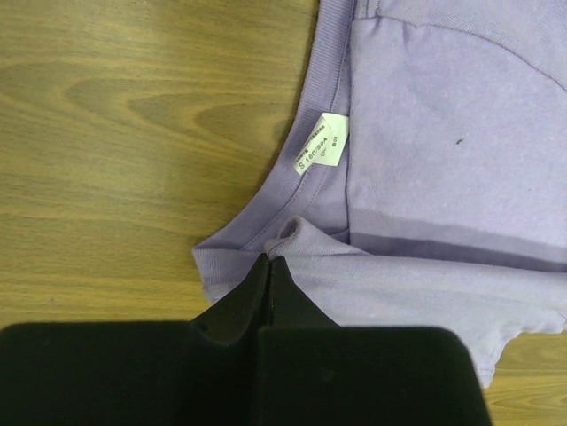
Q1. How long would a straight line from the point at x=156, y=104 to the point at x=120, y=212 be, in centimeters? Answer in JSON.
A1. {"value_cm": 5.5}

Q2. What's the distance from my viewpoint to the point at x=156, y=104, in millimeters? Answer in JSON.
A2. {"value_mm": 147}

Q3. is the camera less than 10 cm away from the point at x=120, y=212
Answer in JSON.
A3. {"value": false}

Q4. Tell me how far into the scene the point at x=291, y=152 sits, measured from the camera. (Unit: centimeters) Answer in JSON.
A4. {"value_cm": 16.7}

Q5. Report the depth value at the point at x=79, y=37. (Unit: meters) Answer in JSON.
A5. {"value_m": 0.131}

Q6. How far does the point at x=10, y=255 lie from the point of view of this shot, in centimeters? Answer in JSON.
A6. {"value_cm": 16.3}

